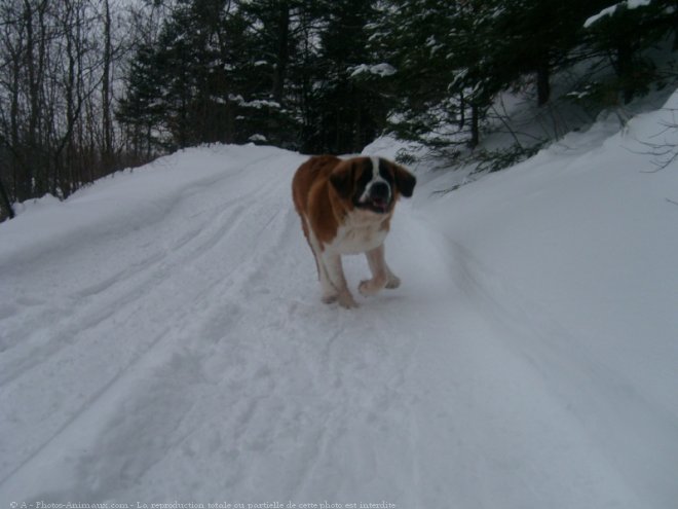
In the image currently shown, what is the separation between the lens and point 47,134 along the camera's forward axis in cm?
809

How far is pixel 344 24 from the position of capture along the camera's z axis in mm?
21891

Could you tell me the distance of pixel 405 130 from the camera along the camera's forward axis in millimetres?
7609

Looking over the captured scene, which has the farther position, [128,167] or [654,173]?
[128,167]

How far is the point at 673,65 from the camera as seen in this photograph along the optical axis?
15.2ft

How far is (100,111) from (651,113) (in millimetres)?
10374

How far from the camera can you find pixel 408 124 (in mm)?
7574

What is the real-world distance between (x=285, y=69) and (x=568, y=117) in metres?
18.4

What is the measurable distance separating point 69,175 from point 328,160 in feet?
21.5

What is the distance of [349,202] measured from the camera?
3.32 m

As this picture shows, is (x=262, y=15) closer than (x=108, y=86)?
No

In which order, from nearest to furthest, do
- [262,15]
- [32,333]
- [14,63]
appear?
[32,333] → [14,63] → [262,15]

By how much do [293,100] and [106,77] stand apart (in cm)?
1698

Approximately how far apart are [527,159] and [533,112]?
2.48 meters

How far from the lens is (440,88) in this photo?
7633 millimetres

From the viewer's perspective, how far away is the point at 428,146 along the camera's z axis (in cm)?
796

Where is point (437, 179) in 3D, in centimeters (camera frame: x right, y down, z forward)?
(175, -134, 774)

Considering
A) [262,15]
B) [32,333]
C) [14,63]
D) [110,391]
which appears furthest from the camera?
[262,15]

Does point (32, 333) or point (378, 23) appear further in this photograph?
point (378, 23)

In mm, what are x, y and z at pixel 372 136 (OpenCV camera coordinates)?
(2108, -7459, 27344)

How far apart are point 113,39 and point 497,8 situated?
27.6 ft

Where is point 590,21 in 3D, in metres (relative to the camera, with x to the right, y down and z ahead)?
(2.28, -2.12, 3.93)

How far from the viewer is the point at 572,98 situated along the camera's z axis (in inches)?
210
